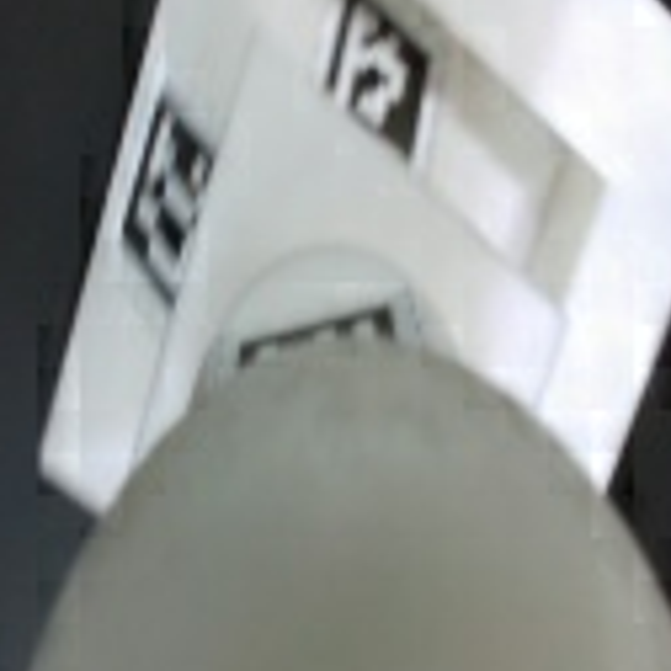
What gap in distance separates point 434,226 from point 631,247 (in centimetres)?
5.7

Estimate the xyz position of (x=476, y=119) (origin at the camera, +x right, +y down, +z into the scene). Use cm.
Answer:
(3.0, -2.6, 17.9)

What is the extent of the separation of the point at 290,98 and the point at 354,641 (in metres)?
0.07

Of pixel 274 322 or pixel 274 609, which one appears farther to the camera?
pixel 274 322

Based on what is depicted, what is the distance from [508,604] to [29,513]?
15.3cm

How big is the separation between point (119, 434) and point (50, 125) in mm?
41

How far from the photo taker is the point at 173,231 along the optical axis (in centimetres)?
16.9

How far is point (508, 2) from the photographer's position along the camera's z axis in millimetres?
159

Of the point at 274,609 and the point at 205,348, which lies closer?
the point at 274,609

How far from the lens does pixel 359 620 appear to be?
0.221 ft

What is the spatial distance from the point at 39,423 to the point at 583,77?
4.94 inches

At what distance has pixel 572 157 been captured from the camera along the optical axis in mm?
178

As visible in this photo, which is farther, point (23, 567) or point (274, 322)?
point (23, 567)

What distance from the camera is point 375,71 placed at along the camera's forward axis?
0.17 m

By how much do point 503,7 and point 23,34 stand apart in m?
0.10

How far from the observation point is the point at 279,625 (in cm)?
6.7

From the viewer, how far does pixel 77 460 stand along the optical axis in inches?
7.11

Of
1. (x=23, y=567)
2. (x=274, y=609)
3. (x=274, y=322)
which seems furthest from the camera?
(x=23, y=567)

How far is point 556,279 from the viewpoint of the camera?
0.572 feet

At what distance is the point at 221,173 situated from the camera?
12.7 cm

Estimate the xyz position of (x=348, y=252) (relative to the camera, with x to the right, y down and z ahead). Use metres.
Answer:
(0.002, -0.007, 0.129)

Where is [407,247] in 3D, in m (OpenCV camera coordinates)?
(0.011, -0.008, 0.131)

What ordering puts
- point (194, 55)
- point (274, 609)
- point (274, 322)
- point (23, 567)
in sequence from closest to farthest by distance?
point (274, 609)
point (274, 322)
point (194, 55)
point (23, 567)
